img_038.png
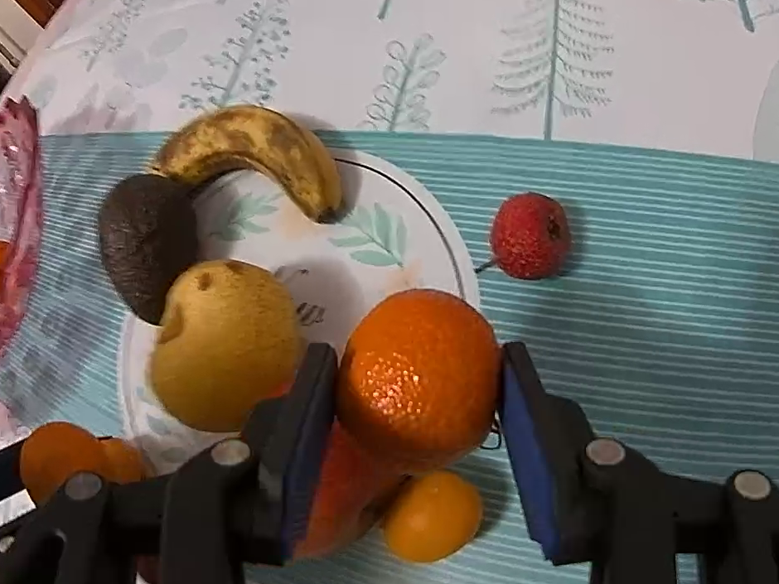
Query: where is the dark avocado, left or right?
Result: Left.
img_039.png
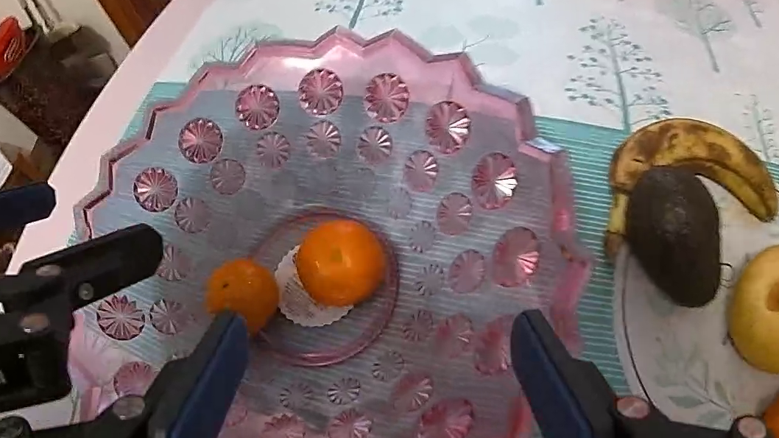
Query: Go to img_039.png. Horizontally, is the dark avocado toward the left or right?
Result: Right.
